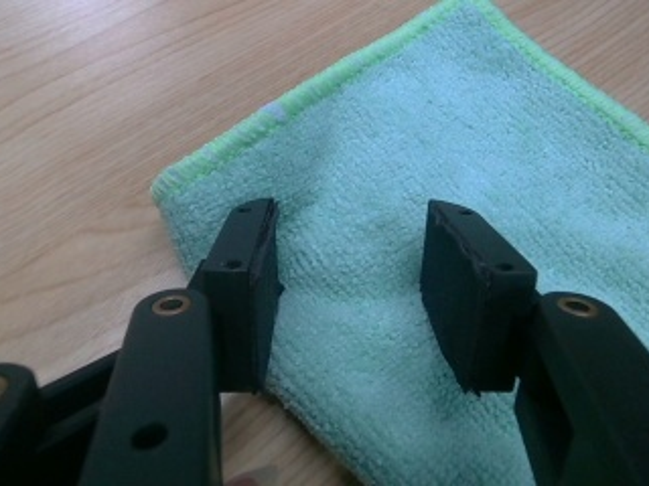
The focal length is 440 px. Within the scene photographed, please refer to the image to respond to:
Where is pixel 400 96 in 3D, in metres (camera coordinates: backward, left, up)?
(-0.129, -0.022, 0.043)

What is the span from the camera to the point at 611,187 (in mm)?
122

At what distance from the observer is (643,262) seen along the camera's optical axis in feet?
0.357

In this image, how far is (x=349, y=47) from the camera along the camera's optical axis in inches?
5.69

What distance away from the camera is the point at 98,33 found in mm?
138

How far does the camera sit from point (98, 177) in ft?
0.391

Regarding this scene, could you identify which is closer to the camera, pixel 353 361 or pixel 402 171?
pixel 353 361

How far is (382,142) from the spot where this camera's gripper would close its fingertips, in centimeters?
3.6

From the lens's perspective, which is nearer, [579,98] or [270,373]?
[270,373]

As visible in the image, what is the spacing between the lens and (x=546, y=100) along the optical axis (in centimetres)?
13.5

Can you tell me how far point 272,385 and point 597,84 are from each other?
5.70 inches

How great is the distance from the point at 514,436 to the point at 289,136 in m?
0.085

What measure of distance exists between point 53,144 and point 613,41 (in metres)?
0.189

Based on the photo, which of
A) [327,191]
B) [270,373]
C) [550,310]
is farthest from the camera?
[327,191]

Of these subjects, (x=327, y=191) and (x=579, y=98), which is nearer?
(x=327, y=191)

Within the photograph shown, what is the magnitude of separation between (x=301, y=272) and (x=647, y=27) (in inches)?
6.44

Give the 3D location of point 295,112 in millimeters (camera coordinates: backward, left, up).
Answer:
(-116, 8, 34)

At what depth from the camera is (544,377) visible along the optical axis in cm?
6.8

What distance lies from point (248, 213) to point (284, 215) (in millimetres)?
13

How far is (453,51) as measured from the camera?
5.57 inches

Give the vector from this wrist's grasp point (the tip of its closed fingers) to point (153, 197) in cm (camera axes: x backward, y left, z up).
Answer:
(-0.4, 5.5, 2.0)

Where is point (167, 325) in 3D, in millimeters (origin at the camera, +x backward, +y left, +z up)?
(-67, 24, -13)

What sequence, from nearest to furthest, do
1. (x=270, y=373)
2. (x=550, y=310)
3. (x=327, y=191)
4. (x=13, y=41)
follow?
(x=550, y=310) → (x=270, y=373) → (x=327, y=191) → (x=13, y=41)

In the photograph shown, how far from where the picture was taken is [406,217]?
10.8 centimetres

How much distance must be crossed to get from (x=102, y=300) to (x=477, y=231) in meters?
0.088

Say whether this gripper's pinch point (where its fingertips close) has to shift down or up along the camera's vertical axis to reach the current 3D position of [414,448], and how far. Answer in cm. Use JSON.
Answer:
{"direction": "down", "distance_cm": 3.3}

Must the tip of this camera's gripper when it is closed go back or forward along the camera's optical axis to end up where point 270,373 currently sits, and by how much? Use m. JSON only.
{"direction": "back", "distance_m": 0.023}
